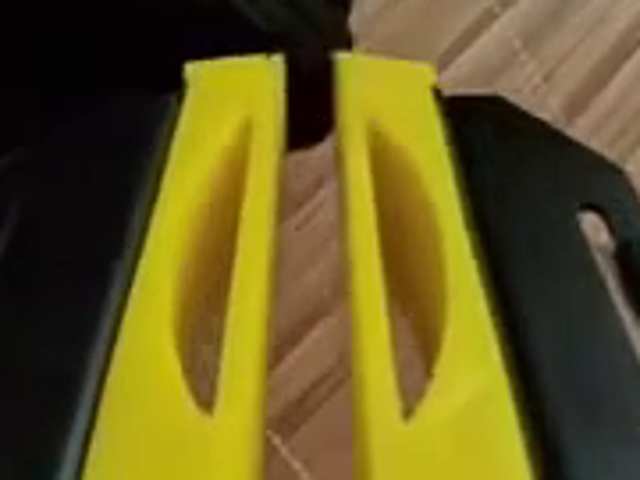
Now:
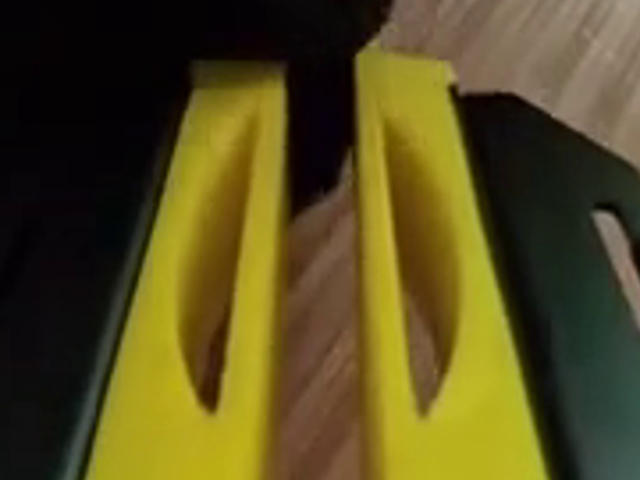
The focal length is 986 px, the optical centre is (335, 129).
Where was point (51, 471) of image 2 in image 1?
on the gripper
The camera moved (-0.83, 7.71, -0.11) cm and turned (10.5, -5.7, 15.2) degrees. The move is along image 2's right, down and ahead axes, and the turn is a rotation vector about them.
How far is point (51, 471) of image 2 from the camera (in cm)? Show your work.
Match in image 1: it moves with the camera, so can't triangulate
Depth by eye ≈ 7.2 cm
